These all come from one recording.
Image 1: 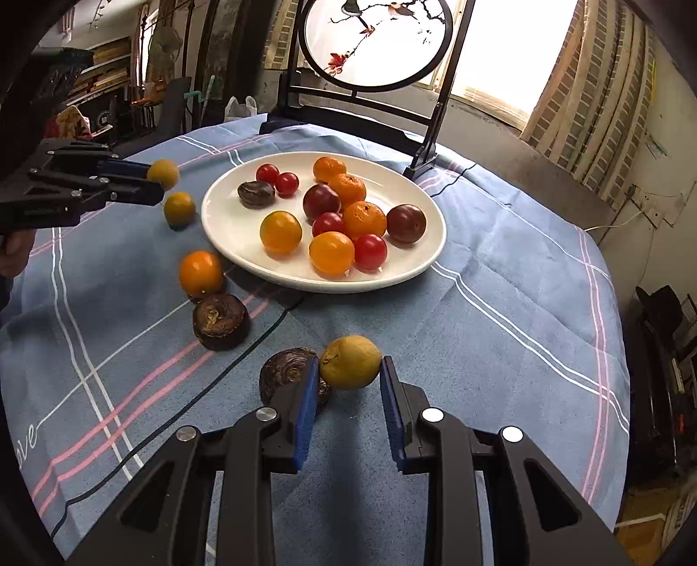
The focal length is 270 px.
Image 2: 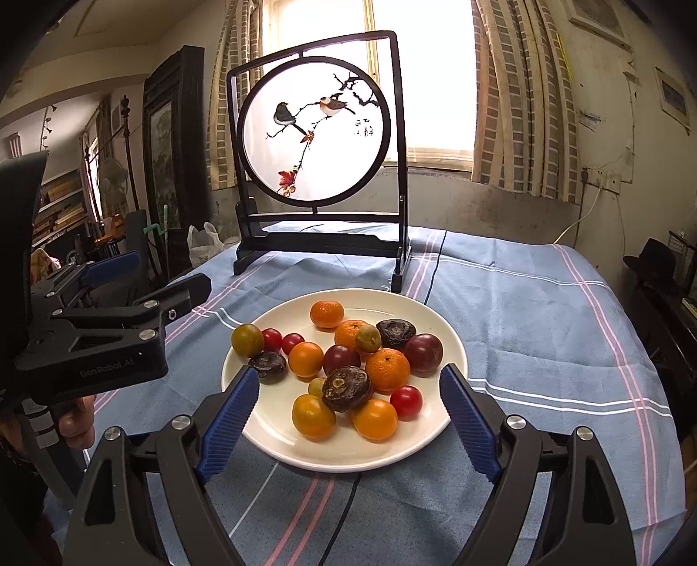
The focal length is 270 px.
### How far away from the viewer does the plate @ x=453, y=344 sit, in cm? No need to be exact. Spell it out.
Twenty-seven centimetres

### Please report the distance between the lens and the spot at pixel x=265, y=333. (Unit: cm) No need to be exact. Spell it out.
Thirty centimetres

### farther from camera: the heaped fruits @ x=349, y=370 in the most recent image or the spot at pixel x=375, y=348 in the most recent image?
The spot at pixel x=375, y=348 in the most recent image

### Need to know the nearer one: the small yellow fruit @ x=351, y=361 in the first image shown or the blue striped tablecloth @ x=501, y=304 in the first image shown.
The small yellow fruit

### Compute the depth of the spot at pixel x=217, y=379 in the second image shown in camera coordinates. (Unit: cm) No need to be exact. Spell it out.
Twenty-eight centimetres

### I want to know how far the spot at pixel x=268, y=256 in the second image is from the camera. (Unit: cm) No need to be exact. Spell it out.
Fifty-nine centimetres

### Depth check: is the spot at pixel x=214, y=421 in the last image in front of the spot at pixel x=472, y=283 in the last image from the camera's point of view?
Yep

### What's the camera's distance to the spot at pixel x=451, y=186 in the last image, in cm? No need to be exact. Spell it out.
Ninety-eight centimetres

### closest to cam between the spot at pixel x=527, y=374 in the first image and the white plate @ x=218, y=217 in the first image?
The spot at pixel x=527, y=374 in the first image

